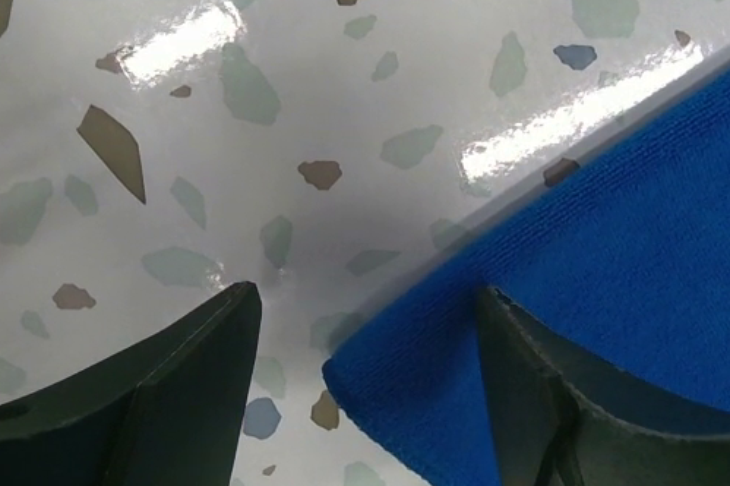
Query: In the approach direction, what's the distance between the fingertips and the blue cloth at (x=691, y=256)?
Result: Roughly 0.6 in
Query: am i left of the blue cloth
Write 1 for yes and 0 for no.
Result: 1
